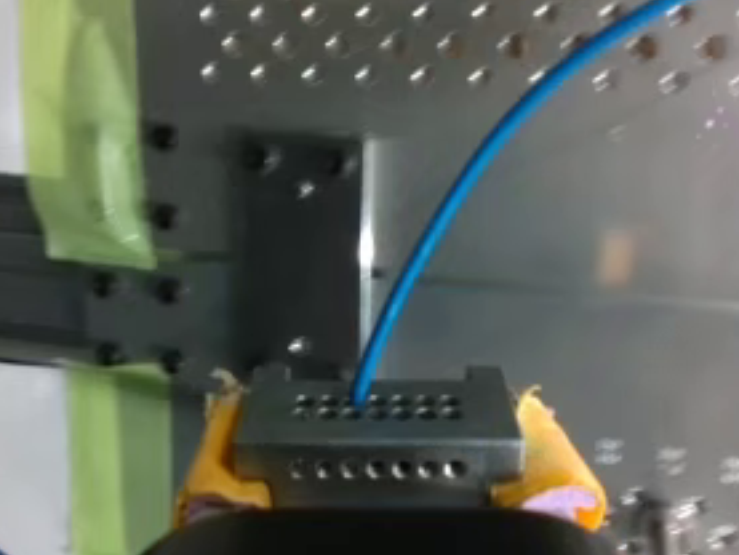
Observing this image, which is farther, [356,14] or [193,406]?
[193,406]

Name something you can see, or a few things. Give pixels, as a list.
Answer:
- grey connector [382, 425]

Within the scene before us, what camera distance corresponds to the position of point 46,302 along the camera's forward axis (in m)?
0.346

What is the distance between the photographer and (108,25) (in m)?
0.308

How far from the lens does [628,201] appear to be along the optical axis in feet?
0.861

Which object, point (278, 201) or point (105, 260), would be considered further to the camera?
point (105, 260)

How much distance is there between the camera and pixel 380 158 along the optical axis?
285 mm

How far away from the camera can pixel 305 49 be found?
0.287 metres

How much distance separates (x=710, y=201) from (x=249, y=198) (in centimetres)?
15.9

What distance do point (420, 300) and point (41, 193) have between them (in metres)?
0.161

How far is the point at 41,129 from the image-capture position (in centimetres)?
32.0

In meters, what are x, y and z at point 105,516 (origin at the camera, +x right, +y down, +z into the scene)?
(-0.117, 0.106, 0.351)

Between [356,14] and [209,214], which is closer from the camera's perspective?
[356,14]

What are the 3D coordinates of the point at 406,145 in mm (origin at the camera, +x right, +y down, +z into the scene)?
(13, -46, 281)

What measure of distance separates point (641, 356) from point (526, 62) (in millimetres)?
104

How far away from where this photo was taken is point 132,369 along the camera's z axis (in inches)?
13.12

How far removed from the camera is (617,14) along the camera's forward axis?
254 mm

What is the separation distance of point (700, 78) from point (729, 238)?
0.165ft
